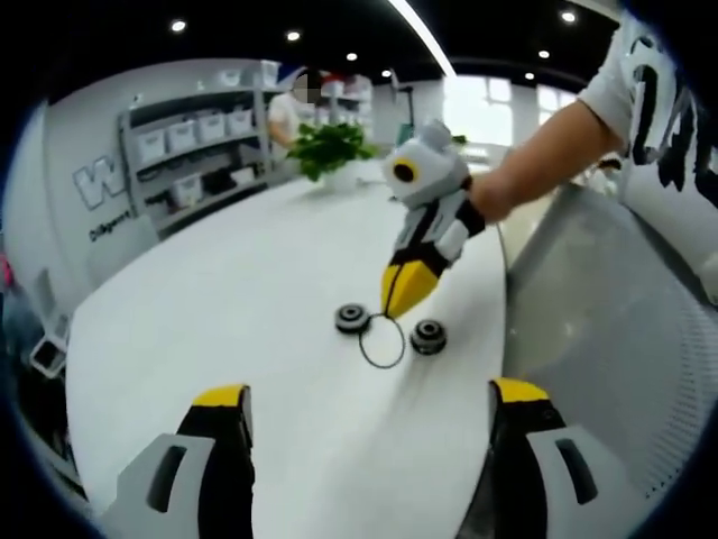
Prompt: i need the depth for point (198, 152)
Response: About 172.1 centimetres from the camera.

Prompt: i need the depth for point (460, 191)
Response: About 19.9 centimetres from the camera.

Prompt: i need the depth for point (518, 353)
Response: About 24.9 centimetres from the camera.

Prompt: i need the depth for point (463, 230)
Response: About 18.7 centimetres from the camera.

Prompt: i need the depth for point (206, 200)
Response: About 177.4 centimetres from the camera.

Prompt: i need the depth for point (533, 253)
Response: About 30.9 centimetres from the camera.

